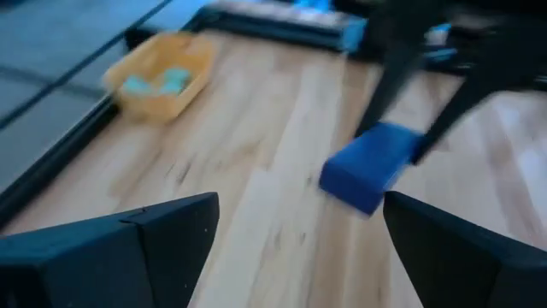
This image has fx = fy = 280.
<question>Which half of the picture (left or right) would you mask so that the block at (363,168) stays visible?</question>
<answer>left</answer>
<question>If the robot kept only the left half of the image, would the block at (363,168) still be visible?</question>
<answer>no</answer>
